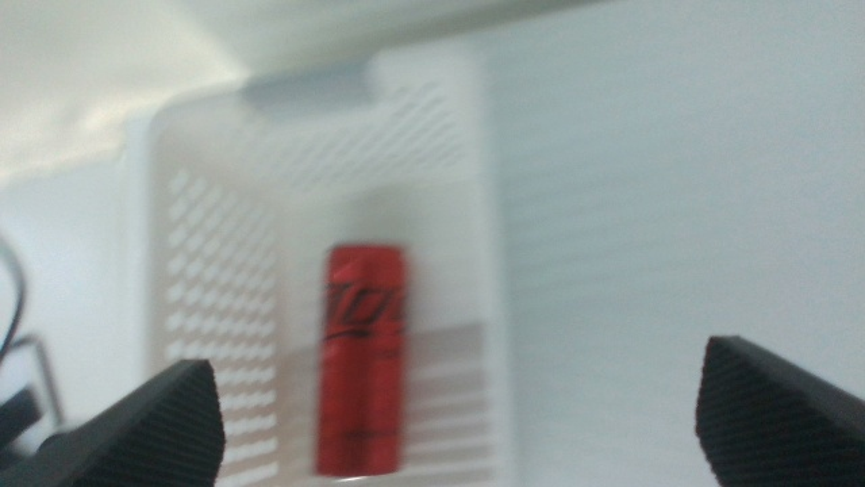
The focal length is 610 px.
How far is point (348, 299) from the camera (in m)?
0.37
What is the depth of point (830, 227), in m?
0.40
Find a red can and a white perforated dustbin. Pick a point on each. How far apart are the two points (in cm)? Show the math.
Red can: at (361, 355), depth ≈ 36.3 cm
White perforated dustbin: at (203, 257), depth ≈ 35.2 cm
Offset in the image plane ≈ 10.6 cm
Depth offset = 36.3 - 35.2 = 1.1 cm
Distance = √(offset in the image plane² + depth offset²) = √(10.6² + 1.1²) = 10.7 cm
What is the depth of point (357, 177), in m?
0.43
